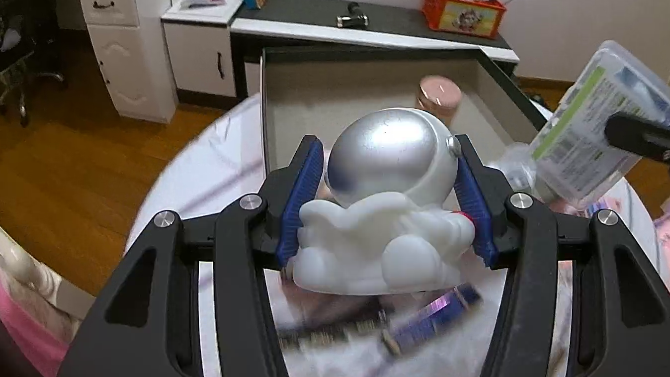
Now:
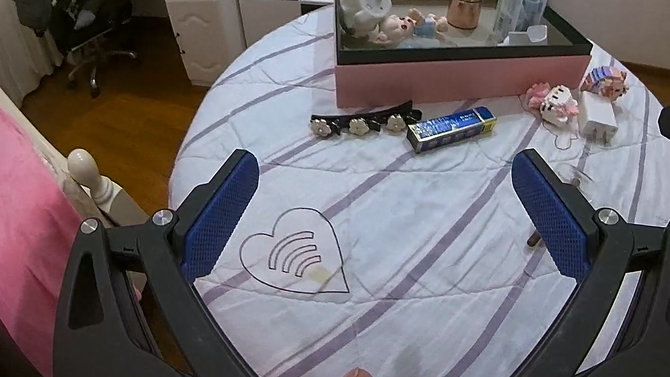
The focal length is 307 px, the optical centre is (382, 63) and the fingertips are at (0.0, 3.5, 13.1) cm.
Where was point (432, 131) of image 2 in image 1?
[411, 336]
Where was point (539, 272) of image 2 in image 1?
out of view
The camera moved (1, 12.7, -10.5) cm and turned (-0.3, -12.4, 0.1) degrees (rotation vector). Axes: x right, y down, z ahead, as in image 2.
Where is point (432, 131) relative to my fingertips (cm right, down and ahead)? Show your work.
Match in image 1: (411, 336)
Lens distortion: too large to triangulate
Depth ≈ 24.0 cm
Right of the camera ≈ 4.0 cm
Down from the camera ≈ 5.5 cm
From the fingertips = (right, down, depth) - fingertips = (4.0, 5.5, 24.0) - (0.0, 3.5, 13.1) = (4.0, 2.0, 10.9) cm
If I closed now, would that point be between the fingertips? no
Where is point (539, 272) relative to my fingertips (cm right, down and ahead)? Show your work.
Match in image 1: out of view, so can't triangulate
Depth ≈ 14.5 cm
Right of the camera ≈ 10.1 cm
Down from the camera ≈ 13.6 cm
From the fingertips = (right, down, depth) - fingertips = (10.1, 13.6, 14.5) - (0.0, 3.5, 13.1) = (10.1, 10.1, 1.4) cm
If I closed now, would that point be between the fingertips? no
